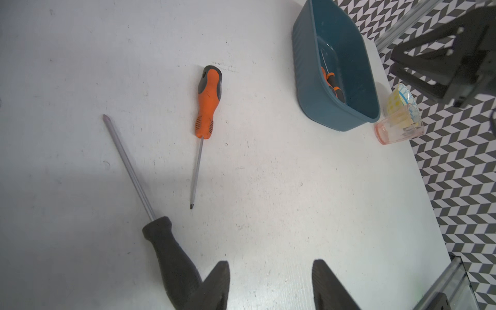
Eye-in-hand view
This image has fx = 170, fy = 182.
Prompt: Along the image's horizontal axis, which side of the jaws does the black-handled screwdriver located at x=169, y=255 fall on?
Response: Left.

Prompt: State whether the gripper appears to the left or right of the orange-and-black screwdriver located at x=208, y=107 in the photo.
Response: Right.

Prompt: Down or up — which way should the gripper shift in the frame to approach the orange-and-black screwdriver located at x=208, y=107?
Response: Up.

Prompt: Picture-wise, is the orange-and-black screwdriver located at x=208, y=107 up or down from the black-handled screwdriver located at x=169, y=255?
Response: Up.

